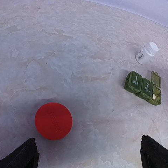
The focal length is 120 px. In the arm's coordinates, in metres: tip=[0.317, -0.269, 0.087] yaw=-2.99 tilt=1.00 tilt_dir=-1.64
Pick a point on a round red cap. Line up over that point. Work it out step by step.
Round red cap: pixel (53, 121)
Going straight down, the gripper lands at: (71, 146)
Gap right in the picture ≈ -0.029 m
Gap up in the picture ≈ 0.032 m
Picture right, in the arm's axes = (cos(yaw), sin(yaw)) = (cos(-2.99), sin(-2.99)) = (-0.989, -0.151)
Picture up, in the arm's axes = (-sin(yaw), cos(yaw)) = (0.151, -0.989)
Move = gap right × picture right + gap up × picture up = -0.029 × (-0.989, -0.151) + 0.032 × (0.151, -0.989) = (0.034, -0.027) m
Goal = tip + move = (0.317, -0.269) + (0.034, -0.027) = (0.351, -0.296) m
Length of the move = √(0.034² + (-0.027)²) = 0.043 m
Already lined up (within 0.02 m)? 0.043 ≥ 0.02, so no
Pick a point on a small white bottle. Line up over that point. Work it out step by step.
Small white bottle: pixel (146, 53)
Going straight down, the gripper lands at: (71, 146)
Gap right in the picture ≈ 0.160 m
Gap up in the picture ≈ 0.187 m
Picture right, in the arm's axes = (cos(yaw), sin(yaw)) = (cos(-2.99), sin(-2.99)) = (-0.989, -0.151)
Picture up, in the arm's axes = (-sin(yaw), cos(yaw)) = (0.151, -0.989)
Move = gap right × picture right + gap up × picture up = 0.160 × (-0.989, -0.151) + 0.187 × (0.151, -0.989) = (-0.130, -0.209) m
Goal = tip + move = (0.317, -0.269) + (-0.130, -0.209) = (0.187, -0.478) m
Length of the move = √((-0.130)² + (-0.209)²) = 0.246 m
Already lined up (within 0.02 m)? 0.246 ≥ 0.02, so no
